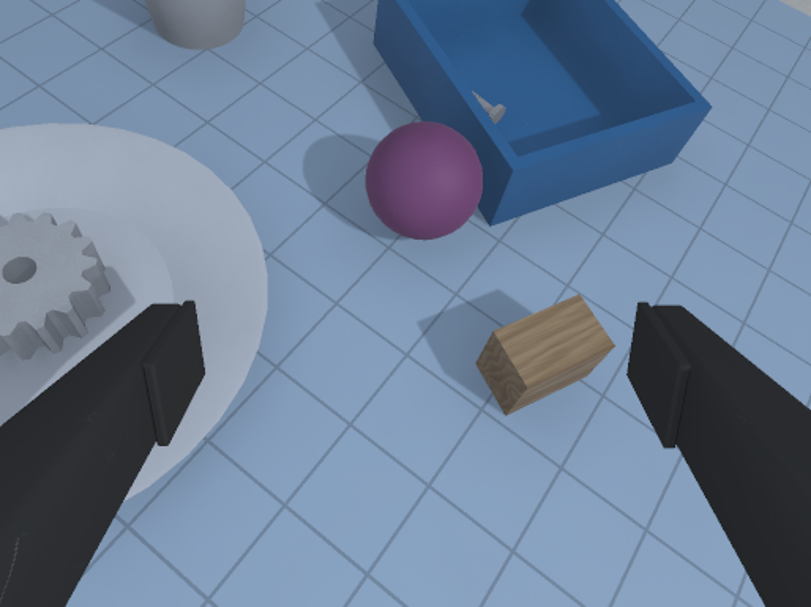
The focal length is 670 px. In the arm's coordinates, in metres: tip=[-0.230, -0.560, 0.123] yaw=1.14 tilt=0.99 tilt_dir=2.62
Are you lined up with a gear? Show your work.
Gear: pixel (32, 301)
Going straight down, the gripper lands at: (353, 522)
Gap right in the image ≈ -0.132 m
Gap up in the image ≈ 0.072 m
Image right, in the arm's axes = (cos(yaw), sin(yaw)) = (cos(1.14), sin(1.14)) = (0.418, 0.909)
Image up, in the arm's axes = (-sin(yaw), cos(yaw)) = (-0.909, 0.418)
Move = gap right * image right + gap up * image up = -0.132 * (0.418, 0.909) + 0.072 * (-0.909, 0.418) = (-0.121, -0.090) m
New position = tip + move = (-0.230, -0.560) + (-0.121, -0.090) = (-0.351, -0.650) m
Length of the move = sqrt((-0.121)^2 + (-0.090)^2) = 0.151 m
Lined up (within 0.02 m)? 0.151 >= 0.02, so no
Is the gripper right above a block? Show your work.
Block: pixel (543, 353)
Going straight down, the gripper lands at: (353, 522)
Gap right in the image ≈ 0.072 m
Gap up in the image ≈ 0.061 m
Image right, in the arm's axes = (cos(yaw), sin(yaw)) = (cos(1.14), sin(1.14)) = (0.418, 0.909)
Image up, in the arm's axes = (-sin(yaw), cos(yaw)) = (-0.909, 0.418)
Move = gap right * image right + gap up * image up = 0.072 * (0.418, 0.909) + 0.061 * (-0.909, 0.418) = (-0.025, 0.091) m
New position = tip + move = (-0.230, -0.560) + (-0.025, 0.091) = (-0.255, -0.469) m
Length of the move = sqrt((-0.025)^2 + 0.091^2) = 0.094 m
Lined up (within 0.02 m)? 0.094 >= 0.02, so no
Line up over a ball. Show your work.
Ball: pixel (423, 180)
Going straight down, the gripper lands at: (353, 522)
Gap right in the image ≈ 0.020 m
Gap up in the image ≈ 0.133 m
Image right, in the arm's axes = (cos(yaw), sin(yaw)) = (cos(1.14), sin(1.14)) = (0.418, 0.909)
Image up, in the arm's axes = (-sin(yaw), cos(yaw)) = (-0.909, 0.418)
Move = gap right * image right + gap up * image up = 0.020 * (0.418, 0.909) + 0.133 * (-0.909, 0.418) = (-0.113, 0.074) m
New position = tip + move = (-0.230, -0.560) + (-0.113, 0.074) = (-0.343, -0.486) m
Length of the move = sqrt((-0.113)^2 + 0.074^2) = 0.135 m
Lined up before moving (within 0.02 m)? 0.135 >= 0.02, so no
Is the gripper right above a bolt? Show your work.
Bolt: pixel (491, 109)
Going straight down, the gripper lands at: (353, 522)
Gap right in the image ≈ 0.067 m
Gap up in the image ≈ 0.221 m
Image right, in the arm's axes = (cos(yaw), sin(yaw)) = (cos(1.14), sin(1.14)) = (0.418, 0.909)
Image up, in the arm's axes = (-sin(yaw), cos(yaw)) = (-0.909, 0.418)
Move = gap right * image right + gap up * image up = 0.067 * (0.418, 0.909) + 0.221 * (-0.909, 0.418) = (-0.173, 0.153) m
New position = tip + move = (-0.230, -0.560) + (-0.173, 0.153) = (-0.403, -0.407) m
Length of the move = sqrt((-0.173)^2 + 0.153^2) = 0.231 m
Lined up (within 0.02 m)? 0.231 >= 0.02, so no
